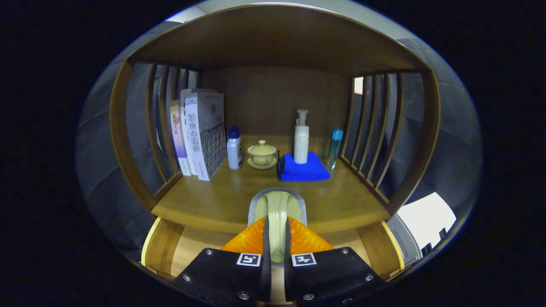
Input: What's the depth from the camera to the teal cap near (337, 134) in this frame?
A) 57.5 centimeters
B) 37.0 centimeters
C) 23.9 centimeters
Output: B
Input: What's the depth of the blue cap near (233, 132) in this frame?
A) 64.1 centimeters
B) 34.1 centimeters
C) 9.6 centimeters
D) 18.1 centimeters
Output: B
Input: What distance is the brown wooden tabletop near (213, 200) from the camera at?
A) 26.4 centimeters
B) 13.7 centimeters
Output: A
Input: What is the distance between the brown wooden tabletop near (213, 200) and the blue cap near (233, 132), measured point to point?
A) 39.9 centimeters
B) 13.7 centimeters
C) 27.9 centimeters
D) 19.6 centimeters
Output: D
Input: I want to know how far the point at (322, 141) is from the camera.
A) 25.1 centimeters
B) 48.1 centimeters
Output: B
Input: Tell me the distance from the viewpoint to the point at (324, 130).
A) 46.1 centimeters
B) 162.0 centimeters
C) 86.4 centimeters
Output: A
